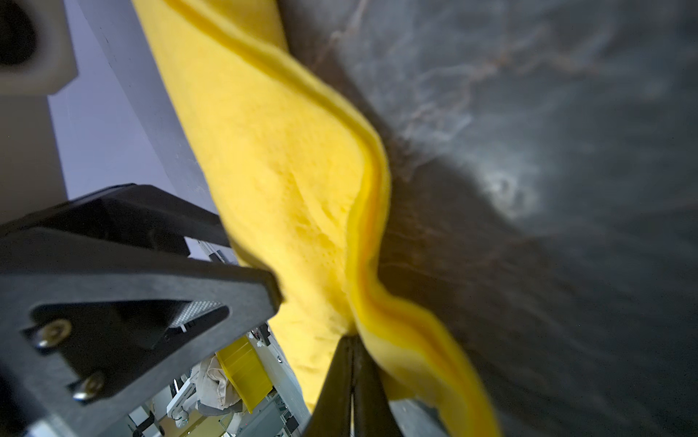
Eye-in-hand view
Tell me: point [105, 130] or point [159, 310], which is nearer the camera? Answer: Point [159, 310]
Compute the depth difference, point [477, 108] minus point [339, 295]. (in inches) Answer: -1.6 in
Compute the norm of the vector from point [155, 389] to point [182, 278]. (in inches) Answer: 1.7 in
